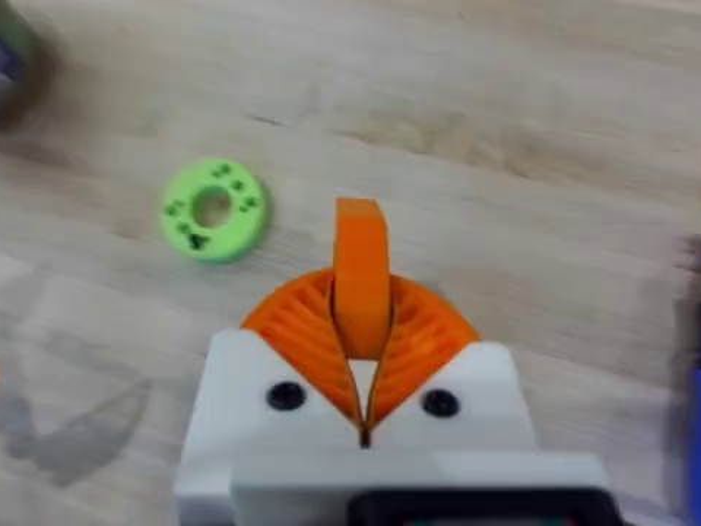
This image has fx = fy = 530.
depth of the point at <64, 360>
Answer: roughly 45.2 centimeters
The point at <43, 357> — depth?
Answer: roughly 45.5 centimeters
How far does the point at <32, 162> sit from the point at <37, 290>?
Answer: roughly 12.4 centimeters
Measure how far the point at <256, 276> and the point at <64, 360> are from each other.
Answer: roughly 17.6 centimeters
